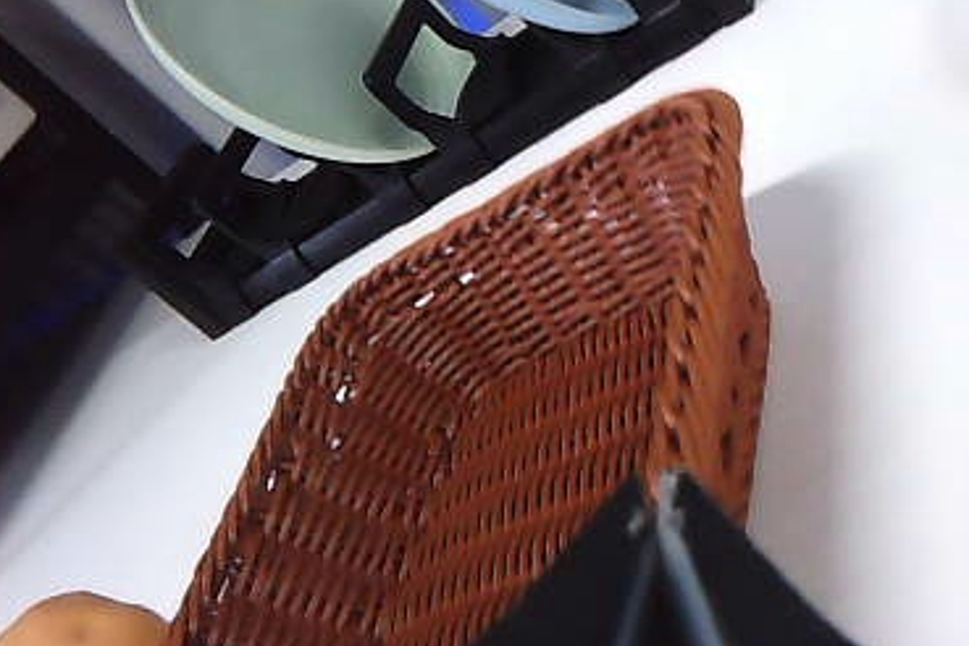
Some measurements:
Would moving right or moving left take the gripper toward the brown wicker basket at <565, 345>?
a. left
b. right
Answer:
a
If the gripper travels 40 cm the way it's pointing, do its fingertips stop short of the point level with the brown wicker basket at <565, 345>?
a. Yes
b. No
Answer:
b
